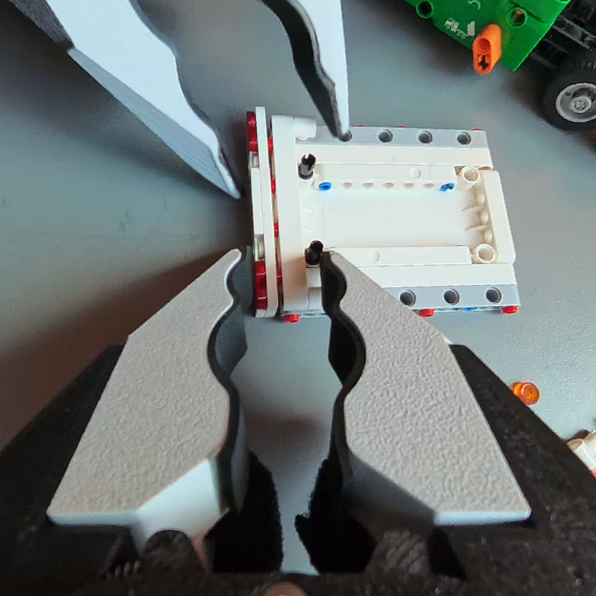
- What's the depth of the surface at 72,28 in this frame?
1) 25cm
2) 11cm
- 2) 11cm
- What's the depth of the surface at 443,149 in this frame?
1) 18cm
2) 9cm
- 1) 18cm
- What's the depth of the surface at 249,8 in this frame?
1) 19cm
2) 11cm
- 1) 19cm
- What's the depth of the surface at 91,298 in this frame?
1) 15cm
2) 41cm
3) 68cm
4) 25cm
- 1) 15cm
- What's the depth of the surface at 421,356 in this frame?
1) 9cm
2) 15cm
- 1) 9cm
